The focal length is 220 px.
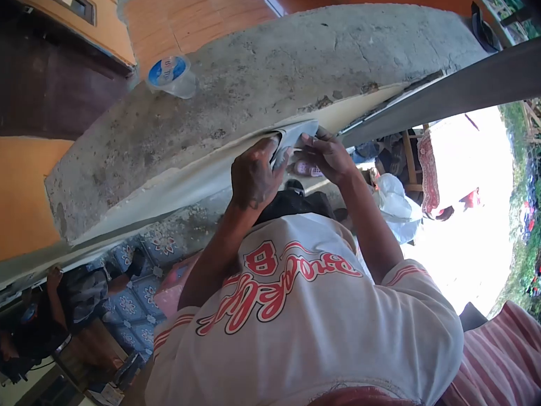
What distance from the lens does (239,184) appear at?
0.344m

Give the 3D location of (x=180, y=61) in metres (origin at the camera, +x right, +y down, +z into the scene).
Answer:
(-0.138, -0.225, 0.264)

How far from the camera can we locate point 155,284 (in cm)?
163.0

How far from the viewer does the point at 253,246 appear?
1.338 feet

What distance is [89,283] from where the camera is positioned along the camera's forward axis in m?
0.999

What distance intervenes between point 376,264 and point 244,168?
322 mm

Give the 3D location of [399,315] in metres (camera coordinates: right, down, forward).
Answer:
(0.144, 0.123, 0.184)

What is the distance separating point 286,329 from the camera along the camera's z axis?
18.9cm

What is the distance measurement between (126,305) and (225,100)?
2.315 m

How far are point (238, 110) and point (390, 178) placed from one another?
976 millimetres

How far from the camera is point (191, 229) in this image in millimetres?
1536

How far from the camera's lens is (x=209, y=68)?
1.101 feet

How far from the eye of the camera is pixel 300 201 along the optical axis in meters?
0.478

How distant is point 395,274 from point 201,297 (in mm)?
361

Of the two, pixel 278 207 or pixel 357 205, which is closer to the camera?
pixel 357 205

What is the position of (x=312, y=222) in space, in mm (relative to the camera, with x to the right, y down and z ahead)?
(80, 37, 407)

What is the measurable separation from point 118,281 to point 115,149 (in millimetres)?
1917

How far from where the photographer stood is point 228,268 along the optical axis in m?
0.361

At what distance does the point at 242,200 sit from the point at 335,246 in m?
0.190
